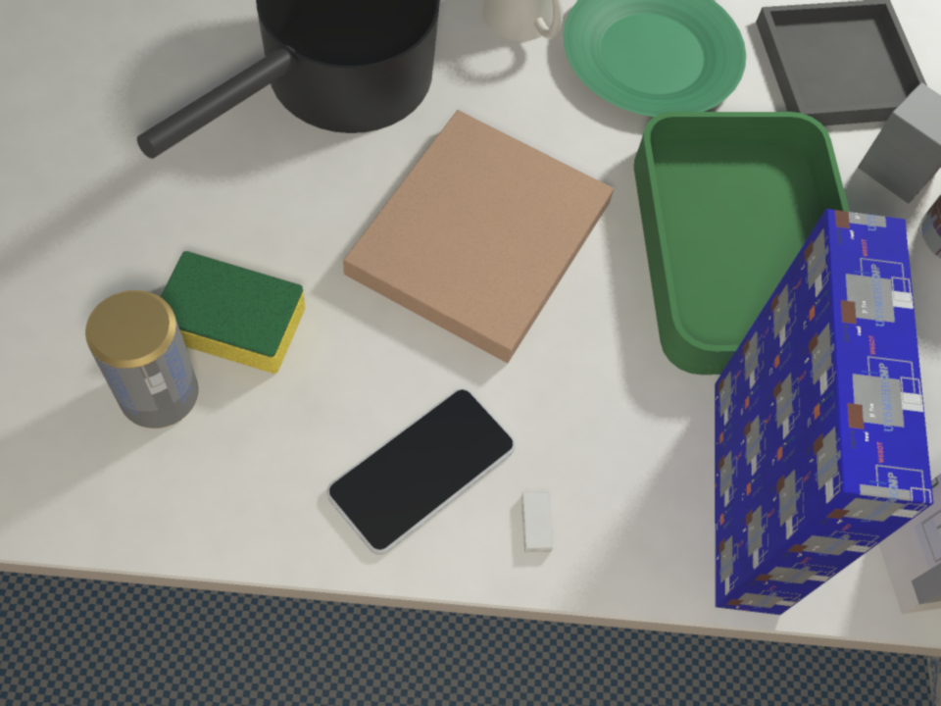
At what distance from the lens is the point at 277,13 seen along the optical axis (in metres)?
1.072

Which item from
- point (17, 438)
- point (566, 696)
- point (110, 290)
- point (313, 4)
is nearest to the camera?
point (17, 438)

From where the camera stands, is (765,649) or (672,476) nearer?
(672,476)

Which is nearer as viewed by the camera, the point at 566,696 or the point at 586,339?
the point at 586,339

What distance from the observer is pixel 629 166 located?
3.485 ft

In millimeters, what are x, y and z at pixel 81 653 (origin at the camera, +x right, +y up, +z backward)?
(-513, -397, -1434)

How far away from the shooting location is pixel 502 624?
58.77 inches

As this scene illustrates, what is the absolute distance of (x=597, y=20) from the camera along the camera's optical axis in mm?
1134

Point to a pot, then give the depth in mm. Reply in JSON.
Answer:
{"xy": [324, 83], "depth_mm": 992}

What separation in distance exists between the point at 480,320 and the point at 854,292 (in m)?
0.345

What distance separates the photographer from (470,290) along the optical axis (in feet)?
3.133

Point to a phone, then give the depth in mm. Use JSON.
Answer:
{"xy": [420, 471], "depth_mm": 894}

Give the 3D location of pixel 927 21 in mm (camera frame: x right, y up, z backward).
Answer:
(497, 361, -1181)

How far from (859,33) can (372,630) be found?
3.138 feet

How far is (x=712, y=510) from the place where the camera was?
906mm

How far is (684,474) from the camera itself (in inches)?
36.19

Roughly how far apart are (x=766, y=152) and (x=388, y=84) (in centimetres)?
37.9

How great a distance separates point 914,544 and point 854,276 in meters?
0.269

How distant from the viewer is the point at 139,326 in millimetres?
809
